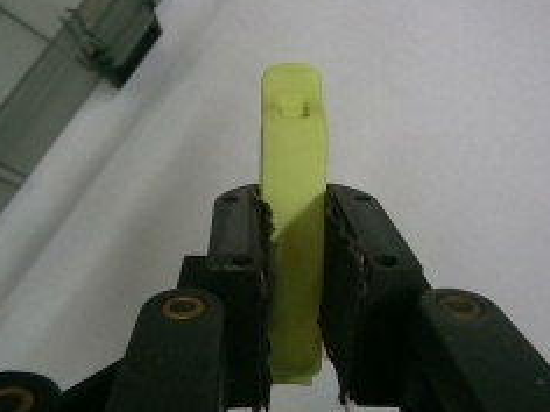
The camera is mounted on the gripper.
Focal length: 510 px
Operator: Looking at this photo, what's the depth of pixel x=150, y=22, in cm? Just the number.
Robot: 16
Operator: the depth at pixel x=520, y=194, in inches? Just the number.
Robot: 7
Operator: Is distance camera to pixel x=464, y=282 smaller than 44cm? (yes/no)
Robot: Yes.
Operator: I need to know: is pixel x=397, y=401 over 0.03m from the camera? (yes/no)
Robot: Yes.
